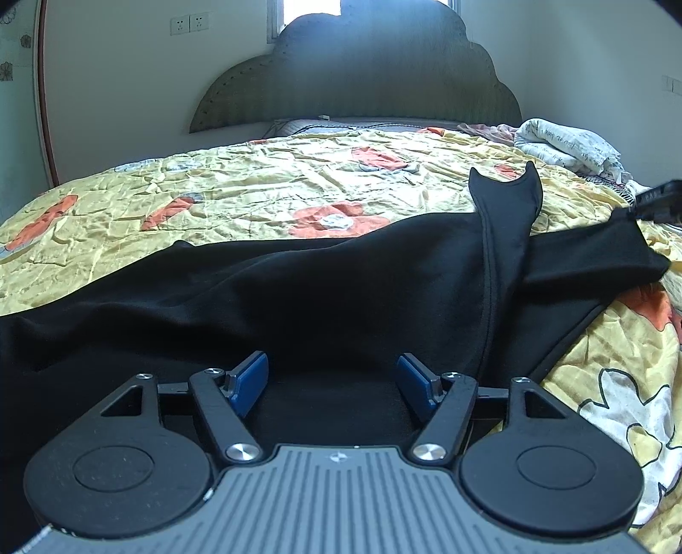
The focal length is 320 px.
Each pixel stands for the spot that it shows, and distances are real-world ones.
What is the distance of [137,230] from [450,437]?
1.170 ft

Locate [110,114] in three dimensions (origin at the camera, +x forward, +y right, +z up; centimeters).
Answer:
(100.3, -102.6, 77.1)

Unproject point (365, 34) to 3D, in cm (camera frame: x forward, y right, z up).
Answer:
(118.8, 13.2, 121.7)

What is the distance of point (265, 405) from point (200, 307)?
65mm

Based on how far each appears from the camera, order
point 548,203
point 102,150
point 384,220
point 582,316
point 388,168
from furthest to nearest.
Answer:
point 102,150 > point 388,168 > point 548,203 > point 384,220 > point 582,316

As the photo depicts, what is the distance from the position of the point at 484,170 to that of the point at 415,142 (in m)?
0.236

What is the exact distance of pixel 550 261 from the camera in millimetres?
214

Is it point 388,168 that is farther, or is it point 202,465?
point 388,168

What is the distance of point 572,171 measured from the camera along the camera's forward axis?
757 mm

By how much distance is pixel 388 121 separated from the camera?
1.480 meters

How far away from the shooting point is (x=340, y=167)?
18.31 inches

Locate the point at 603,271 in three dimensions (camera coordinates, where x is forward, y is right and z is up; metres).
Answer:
(0.188, 0.213, 0.011)

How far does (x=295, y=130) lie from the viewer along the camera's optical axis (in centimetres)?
111.7

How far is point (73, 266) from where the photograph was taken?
0.768 ft

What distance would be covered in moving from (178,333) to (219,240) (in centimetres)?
14.9

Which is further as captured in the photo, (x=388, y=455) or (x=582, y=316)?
(x=582, y=316)

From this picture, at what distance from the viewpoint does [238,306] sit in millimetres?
162

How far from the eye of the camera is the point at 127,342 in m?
0.146

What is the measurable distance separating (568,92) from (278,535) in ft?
7.946

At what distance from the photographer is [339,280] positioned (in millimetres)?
176

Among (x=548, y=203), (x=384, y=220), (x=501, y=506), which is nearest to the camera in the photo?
(x=501, y=506)

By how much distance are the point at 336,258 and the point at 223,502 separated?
0.489 feet

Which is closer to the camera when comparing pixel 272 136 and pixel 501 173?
pixel 501 173
